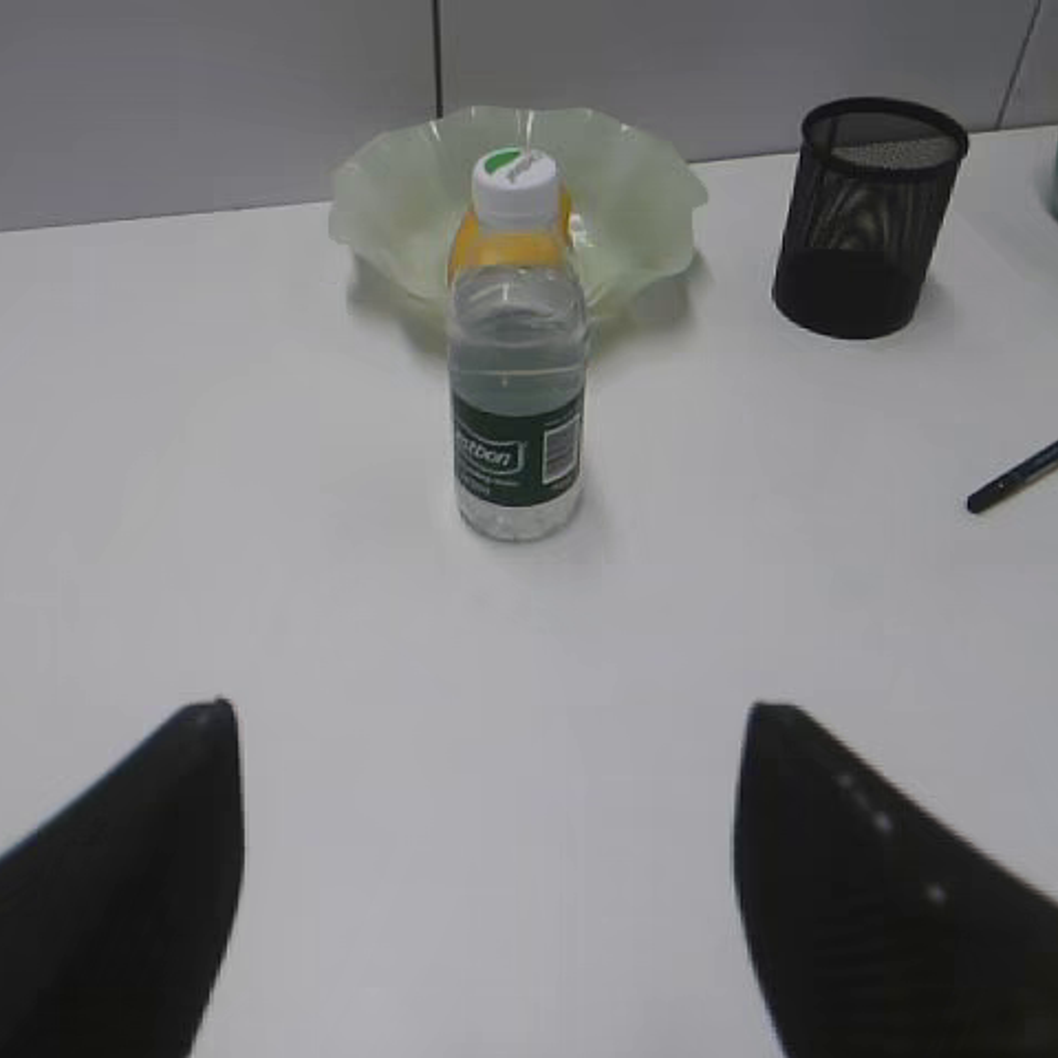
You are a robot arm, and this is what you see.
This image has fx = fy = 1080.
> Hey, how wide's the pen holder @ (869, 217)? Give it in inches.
3.0 inches
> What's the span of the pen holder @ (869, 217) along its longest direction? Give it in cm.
12.8 centimeters
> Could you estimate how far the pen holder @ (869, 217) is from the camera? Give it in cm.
55.6 centimeters
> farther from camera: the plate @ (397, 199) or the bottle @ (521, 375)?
the plate
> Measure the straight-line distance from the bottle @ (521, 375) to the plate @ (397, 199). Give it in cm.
27.1 centimeters
